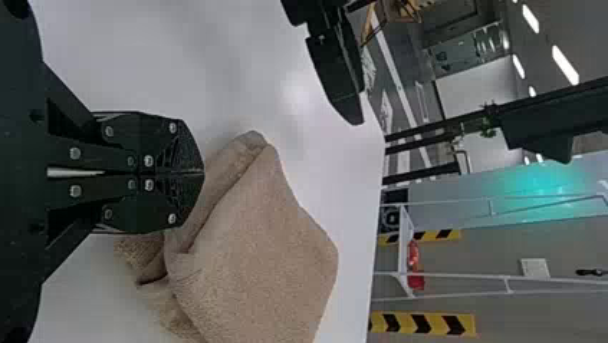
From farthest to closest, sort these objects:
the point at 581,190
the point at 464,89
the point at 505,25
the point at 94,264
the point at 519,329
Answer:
the point at 464,89
the point at 505,25
the point at 581,190
the point at 519,329
the point at 94,264

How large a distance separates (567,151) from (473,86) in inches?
247.48

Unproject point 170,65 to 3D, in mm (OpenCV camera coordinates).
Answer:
(-119, -95, 278)

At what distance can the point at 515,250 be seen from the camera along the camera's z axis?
1.927 metres

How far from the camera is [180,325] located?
0.727ft

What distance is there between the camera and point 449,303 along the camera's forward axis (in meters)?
1.891

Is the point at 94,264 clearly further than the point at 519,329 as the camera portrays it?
No

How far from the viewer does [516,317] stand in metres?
1.681

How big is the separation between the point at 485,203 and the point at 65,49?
2.457 metres

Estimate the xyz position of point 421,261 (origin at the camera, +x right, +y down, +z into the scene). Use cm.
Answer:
(83.0, 63.8, 218.4)

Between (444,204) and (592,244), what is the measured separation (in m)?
0.847

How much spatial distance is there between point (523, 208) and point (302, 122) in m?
2.151

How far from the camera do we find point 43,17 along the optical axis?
20.3cm

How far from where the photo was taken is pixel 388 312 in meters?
2.034

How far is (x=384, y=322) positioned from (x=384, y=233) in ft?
2.291

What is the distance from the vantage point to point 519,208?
2.030 m

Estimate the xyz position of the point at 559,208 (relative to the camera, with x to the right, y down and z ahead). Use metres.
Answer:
(1.621, 0.237, 1.939)

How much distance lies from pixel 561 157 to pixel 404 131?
0.887 meters

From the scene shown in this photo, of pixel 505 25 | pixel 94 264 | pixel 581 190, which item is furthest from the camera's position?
pixel 505 25

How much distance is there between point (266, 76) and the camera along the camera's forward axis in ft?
1.321

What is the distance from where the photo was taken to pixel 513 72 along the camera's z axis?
6.798 metres

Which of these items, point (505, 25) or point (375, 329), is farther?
point (505, 25)

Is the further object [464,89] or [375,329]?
[464,89]
